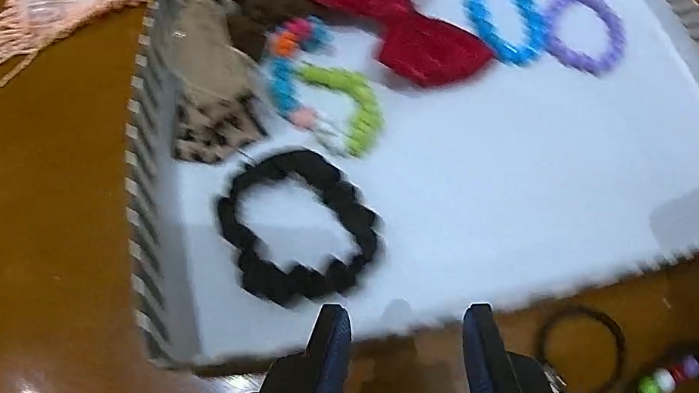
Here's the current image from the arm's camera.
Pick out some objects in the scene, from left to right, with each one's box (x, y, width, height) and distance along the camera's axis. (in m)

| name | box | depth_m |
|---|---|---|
| black scrunchie | [216, 148, 165, 159] | 0.168 |
| colorful beaded bracelet | [268, 17, 115, 140] | 0.216 |
| green beaded bracelet | [295, 63, 88, 95] | 0.205 |

